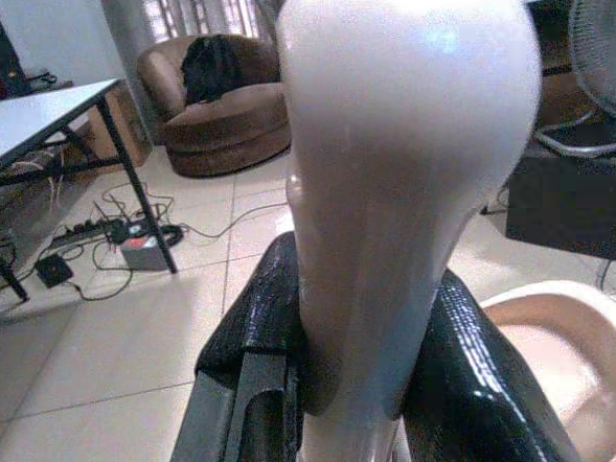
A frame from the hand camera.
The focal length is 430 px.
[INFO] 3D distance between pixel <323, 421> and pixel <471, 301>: 33 mm.
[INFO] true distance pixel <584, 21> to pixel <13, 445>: 1591 mm.
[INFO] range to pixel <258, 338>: 59 mm.
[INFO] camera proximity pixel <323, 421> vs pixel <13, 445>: Pixel <323, 421>.
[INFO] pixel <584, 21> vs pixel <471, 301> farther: Pixel <584, 21>.
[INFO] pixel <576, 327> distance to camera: 517 mm.
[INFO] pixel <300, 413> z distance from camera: 61 mm.
